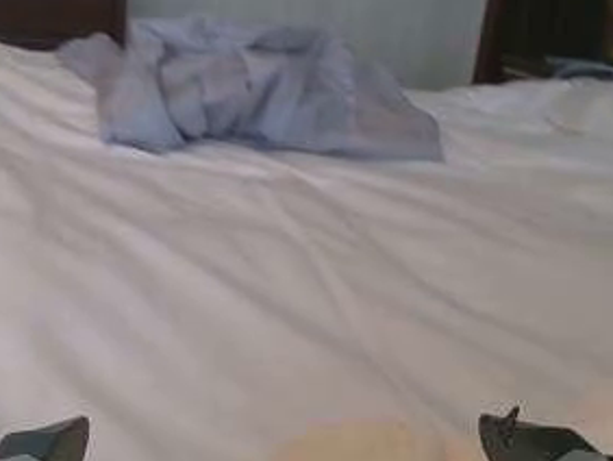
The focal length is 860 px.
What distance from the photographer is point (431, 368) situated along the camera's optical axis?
46.3 centimetres

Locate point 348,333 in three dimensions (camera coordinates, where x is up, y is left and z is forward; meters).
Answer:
(-0.058, -0.023, 0.481)

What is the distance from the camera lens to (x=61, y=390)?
0.382 meters

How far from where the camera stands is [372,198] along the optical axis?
758mm

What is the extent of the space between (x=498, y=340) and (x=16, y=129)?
0.568m

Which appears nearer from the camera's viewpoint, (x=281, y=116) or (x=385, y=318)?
(x=385, y=318)

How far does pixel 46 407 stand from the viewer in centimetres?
36.8

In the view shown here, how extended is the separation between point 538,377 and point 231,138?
53.3 centimetres

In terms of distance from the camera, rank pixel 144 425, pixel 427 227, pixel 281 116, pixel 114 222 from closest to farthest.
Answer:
1. pixel 144 425
2. pixel 114 222
3. pixel 427 227
4. pixel 281 116

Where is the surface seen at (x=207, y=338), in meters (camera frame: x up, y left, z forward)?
(-0.057, 0.052, 0.446)

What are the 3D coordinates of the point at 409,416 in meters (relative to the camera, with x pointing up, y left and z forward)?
(-0.089, -0.049, 0.414)

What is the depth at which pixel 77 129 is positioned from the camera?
2.943 feet

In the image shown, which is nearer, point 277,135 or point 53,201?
point 53,201

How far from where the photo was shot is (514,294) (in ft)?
1.925

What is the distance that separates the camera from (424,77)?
12.034 ft

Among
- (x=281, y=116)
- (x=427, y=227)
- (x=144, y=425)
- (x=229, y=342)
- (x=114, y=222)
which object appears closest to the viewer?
(x=144, y=425)

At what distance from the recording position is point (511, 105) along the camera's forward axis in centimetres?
155.7

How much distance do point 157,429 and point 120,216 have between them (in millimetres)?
259

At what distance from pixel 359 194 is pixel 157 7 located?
2.672m

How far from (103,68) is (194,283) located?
2.468ft

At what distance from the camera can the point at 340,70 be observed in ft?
3.394

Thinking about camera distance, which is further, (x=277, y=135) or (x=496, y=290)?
(x=277, y=135)

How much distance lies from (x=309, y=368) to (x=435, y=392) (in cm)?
6.5
